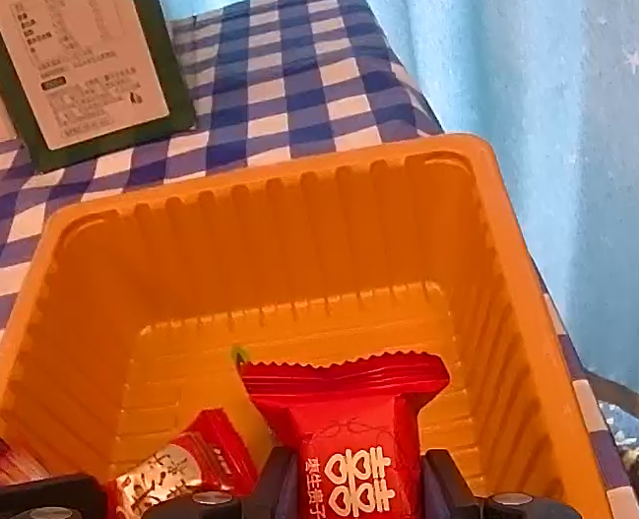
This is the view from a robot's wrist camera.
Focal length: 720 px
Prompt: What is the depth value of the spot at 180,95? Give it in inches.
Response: 19.7 inches

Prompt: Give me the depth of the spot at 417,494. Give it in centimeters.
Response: 12.8 centimeters

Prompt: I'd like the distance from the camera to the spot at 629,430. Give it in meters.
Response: 1.085 meters

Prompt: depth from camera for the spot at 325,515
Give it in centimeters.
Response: 12.7 centimeters

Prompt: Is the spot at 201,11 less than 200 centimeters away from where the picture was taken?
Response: yes

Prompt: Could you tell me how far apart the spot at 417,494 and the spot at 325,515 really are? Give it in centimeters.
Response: 1.7 centimeters

